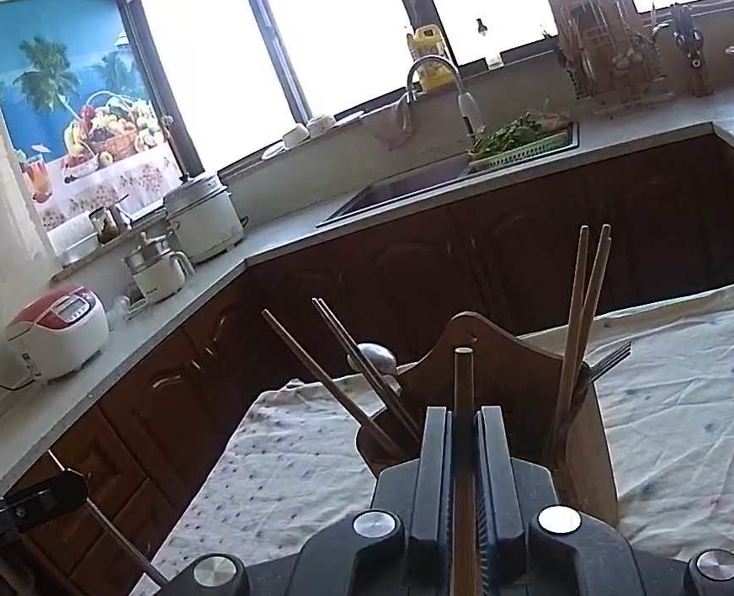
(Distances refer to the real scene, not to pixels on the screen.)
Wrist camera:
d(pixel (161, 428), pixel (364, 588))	1.34m
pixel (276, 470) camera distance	0.59m
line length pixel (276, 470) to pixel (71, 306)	1.01m
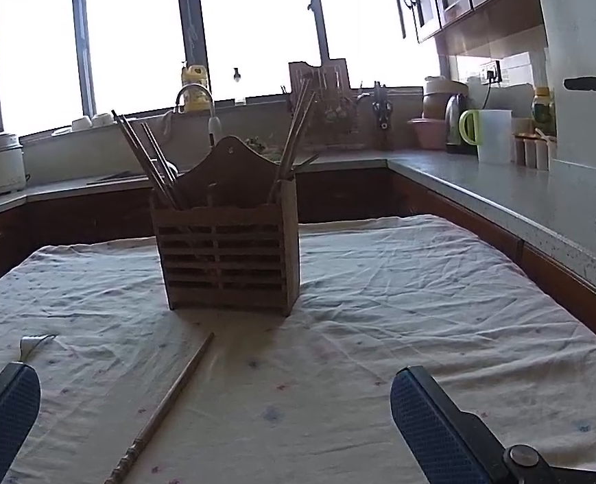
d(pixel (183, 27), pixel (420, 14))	1.22m
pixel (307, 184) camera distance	1.47m
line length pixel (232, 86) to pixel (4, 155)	1.21m
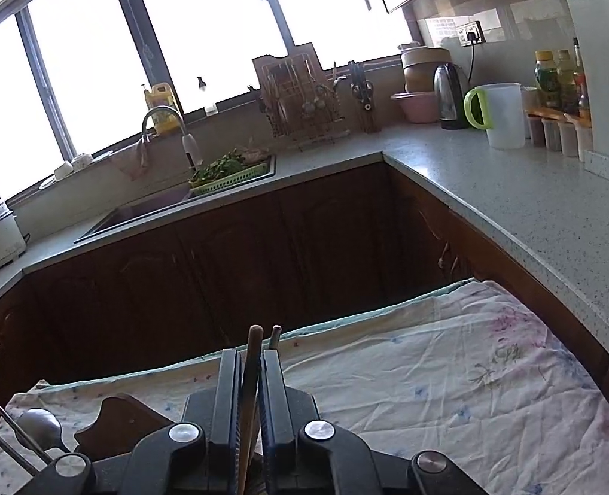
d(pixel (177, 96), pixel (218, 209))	0.87m
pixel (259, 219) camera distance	1.17m
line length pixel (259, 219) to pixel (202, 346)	0.56m
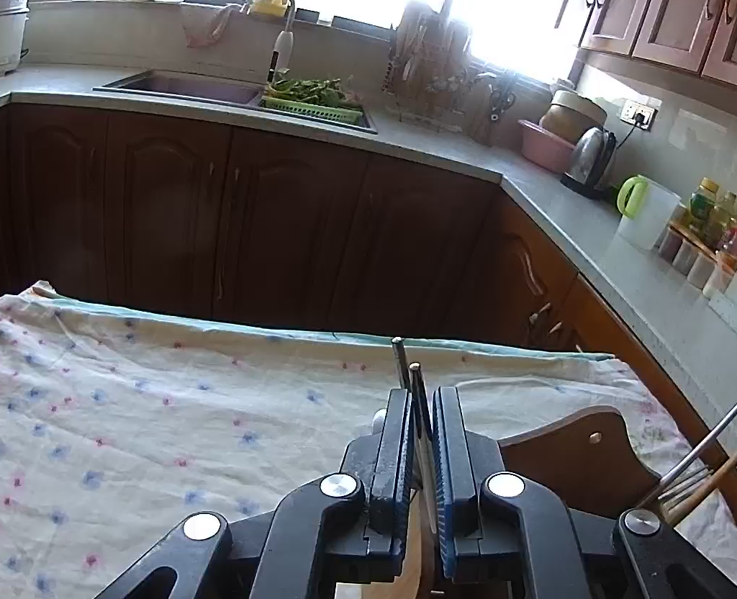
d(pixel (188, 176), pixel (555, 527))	1.16m
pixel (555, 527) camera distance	0.06m
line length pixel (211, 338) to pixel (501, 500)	0.37m
